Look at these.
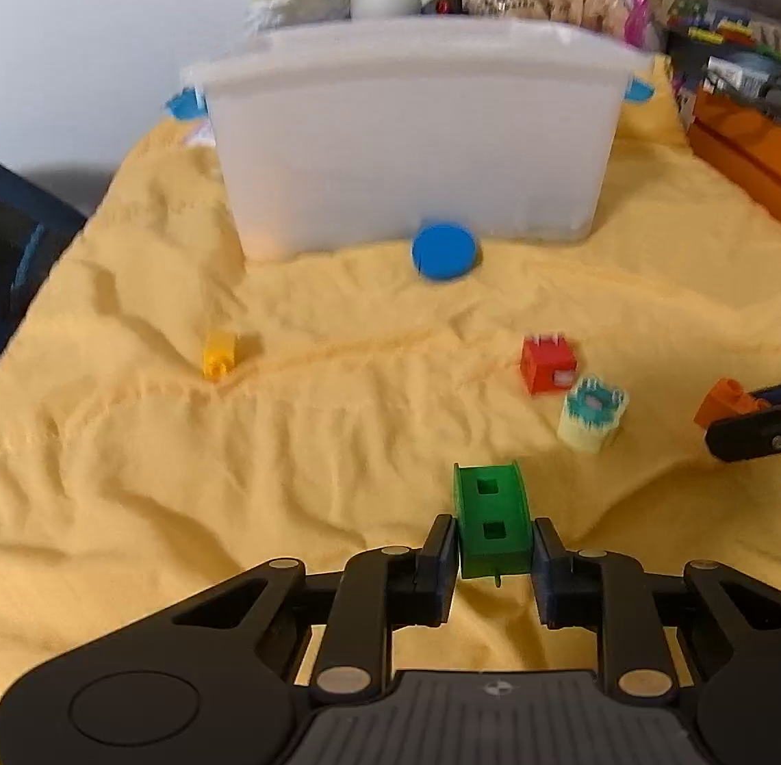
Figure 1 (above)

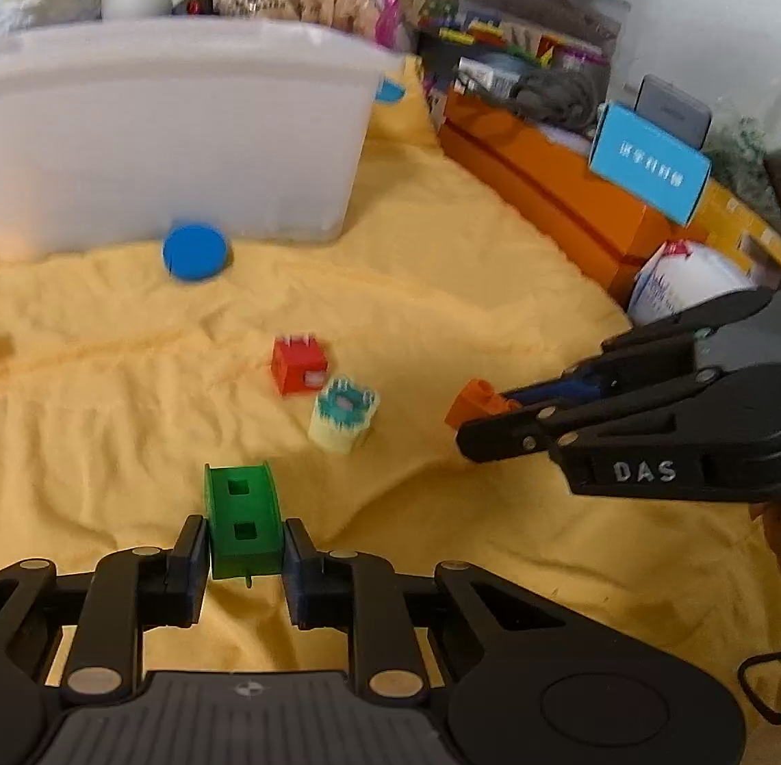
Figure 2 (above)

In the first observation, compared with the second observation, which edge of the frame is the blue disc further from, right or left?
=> left
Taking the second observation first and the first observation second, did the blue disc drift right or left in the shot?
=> right
